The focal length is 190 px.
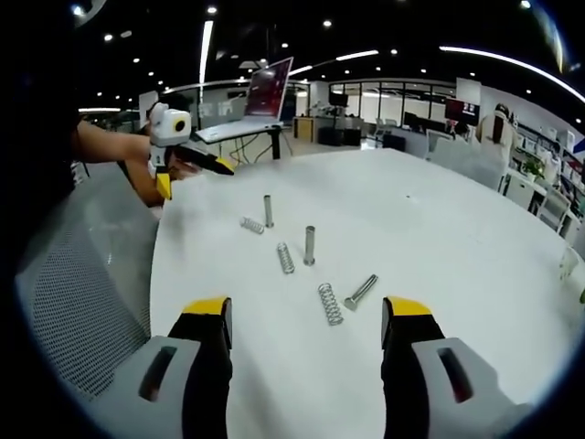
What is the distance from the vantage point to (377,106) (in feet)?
16.21

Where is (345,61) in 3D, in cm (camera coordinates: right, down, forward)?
(133.6, -445.4, 420.6)

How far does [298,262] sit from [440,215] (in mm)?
379

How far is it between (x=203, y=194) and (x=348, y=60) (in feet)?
19.37

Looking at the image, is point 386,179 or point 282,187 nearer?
point 282,187

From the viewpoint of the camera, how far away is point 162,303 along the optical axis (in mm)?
188

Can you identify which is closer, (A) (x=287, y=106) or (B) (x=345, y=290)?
(B) (x=345, y=290)

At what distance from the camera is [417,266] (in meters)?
0.26

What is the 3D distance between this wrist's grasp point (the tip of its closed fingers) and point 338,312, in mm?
99

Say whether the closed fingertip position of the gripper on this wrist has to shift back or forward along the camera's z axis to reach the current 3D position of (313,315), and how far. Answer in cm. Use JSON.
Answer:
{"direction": "forward", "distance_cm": 7.4}

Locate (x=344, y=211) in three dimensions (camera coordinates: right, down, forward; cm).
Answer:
(9.4, -0.7, 40.4)

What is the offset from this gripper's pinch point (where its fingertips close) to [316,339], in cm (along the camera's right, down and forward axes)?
(1.3, 6.8, 4.6)

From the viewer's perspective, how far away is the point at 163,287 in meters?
0.21

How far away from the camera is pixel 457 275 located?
227mm

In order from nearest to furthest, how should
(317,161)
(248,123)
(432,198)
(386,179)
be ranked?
(432,198) → (386,179) → (248,123) → (317,161)

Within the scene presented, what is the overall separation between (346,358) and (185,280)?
9.08 inches

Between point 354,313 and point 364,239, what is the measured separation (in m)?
0.15

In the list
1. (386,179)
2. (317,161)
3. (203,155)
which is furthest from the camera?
(317,161)

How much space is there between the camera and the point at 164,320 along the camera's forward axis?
0.549ft

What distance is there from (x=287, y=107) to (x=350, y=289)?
6.14m

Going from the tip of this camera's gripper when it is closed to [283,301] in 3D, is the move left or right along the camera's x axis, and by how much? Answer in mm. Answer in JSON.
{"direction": "left", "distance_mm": 23}

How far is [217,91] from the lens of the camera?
15.043 feet

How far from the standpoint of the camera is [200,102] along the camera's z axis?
4.57 metres

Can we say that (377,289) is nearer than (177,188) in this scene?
Yes

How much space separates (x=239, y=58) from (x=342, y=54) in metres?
2.77

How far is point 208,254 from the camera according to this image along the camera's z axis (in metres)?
0.28

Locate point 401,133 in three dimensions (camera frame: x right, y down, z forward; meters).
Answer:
(2.464, -1.988, 3.929)
